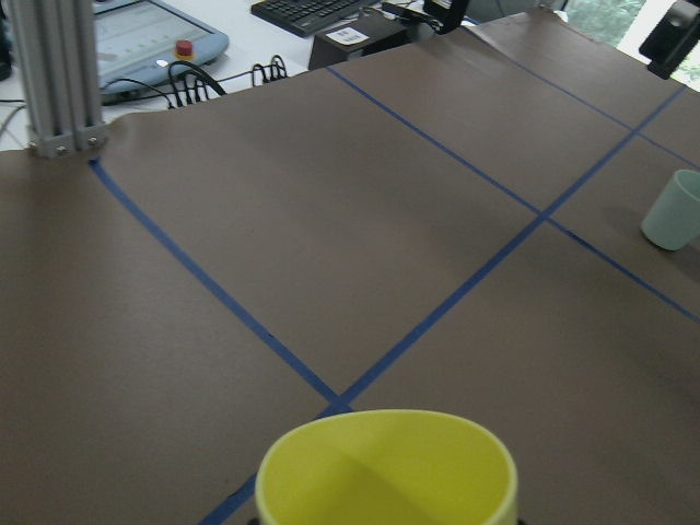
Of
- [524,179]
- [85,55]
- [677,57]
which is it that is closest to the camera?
[677,57]

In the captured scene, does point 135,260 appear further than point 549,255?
No

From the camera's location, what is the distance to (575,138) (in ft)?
2.693

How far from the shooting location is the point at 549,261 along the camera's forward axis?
1.926ft

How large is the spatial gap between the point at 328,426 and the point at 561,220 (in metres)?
0.565

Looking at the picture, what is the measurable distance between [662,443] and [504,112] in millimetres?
552

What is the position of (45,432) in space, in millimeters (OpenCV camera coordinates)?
(-200, 111, 333)

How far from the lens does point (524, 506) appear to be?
0.378 m

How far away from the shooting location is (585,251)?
0.618 meters

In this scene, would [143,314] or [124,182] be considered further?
[124,182]

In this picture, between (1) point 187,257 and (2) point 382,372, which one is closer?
(2) point 382,372

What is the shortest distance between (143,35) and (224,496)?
2.567 ft

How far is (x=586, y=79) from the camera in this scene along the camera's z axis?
101.5cm

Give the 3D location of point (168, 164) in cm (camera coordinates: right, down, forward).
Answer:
(-19.3, -10.6, 54.0)

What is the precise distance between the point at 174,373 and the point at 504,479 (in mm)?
294

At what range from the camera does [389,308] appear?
0.478 m

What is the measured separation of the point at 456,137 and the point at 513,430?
0.446 metres

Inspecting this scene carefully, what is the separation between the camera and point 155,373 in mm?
380

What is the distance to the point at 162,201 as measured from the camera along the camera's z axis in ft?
1.646

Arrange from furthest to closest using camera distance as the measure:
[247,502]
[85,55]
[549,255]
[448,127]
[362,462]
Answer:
[448,127] > [549,255] > [85,55] > [247,502] > [362,462]

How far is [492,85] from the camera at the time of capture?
87.9 centimetres

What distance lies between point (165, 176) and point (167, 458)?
0.298 meters

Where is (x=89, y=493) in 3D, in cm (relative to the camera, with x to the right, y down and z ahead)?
(-16.2, 14.3, 31.5)
